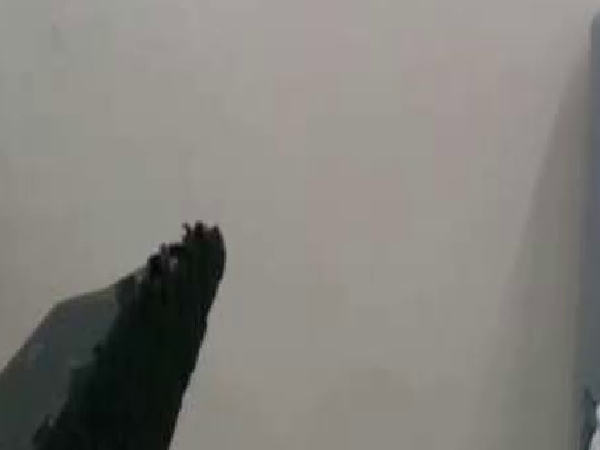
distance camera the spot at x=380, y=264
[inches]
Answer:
~32.6 in
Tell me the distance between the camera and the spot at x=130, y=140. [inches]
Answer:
~34.2 in
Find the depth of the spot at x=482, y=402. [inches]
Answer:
~32.6 in
